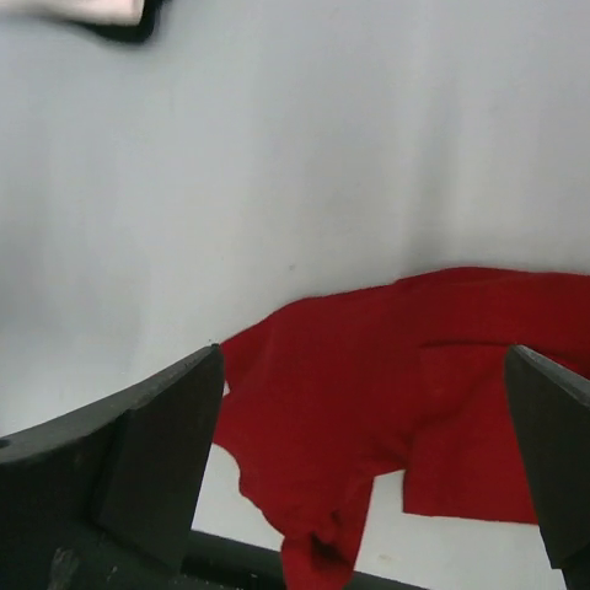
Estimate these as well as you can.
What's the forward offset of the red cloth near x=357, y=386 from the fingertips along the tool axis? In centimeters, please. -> 9.6 cm.
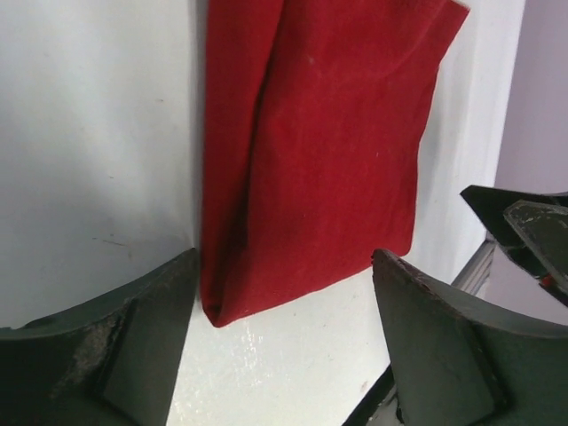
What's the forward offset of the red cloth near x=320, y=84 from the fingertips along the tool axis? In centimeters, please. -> 6.2 cm.
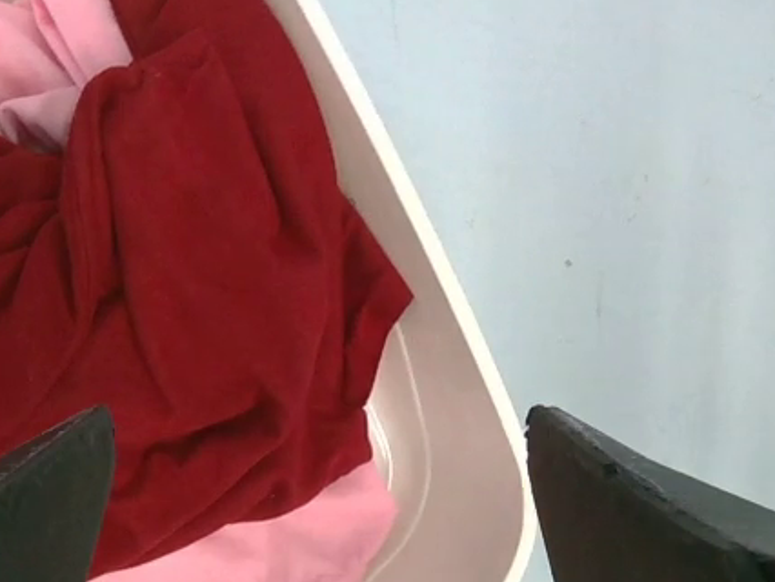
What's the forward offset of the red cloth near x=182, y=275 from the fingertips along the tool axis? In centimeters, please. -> 9.2 cm.
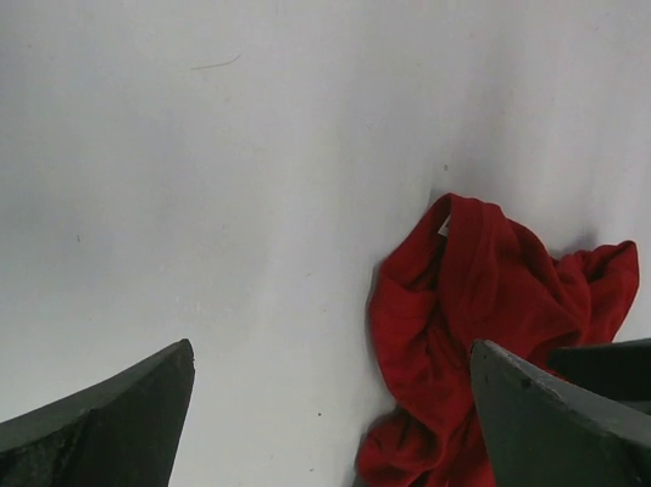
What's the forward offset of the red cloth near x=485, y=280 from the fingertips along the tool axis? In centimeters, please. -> 11.6 cm.
